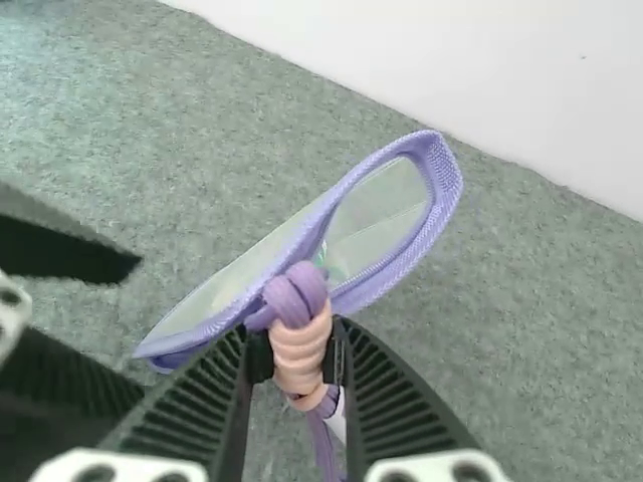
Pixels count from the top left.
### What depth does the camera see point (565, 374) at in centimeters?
37.4

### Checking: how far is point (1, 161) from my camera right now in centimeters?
36.7

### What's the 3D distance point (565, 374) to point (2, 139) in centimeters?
50.6

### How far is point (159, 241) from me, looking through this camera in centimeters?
35.8

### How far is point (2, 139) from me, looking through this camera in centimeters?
37.9

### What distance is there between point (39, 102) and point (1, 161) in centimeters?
7.4

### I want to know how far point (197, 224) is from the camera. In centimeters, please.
37.5

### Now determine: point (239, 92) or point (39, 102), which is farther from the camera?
point (239, 92)

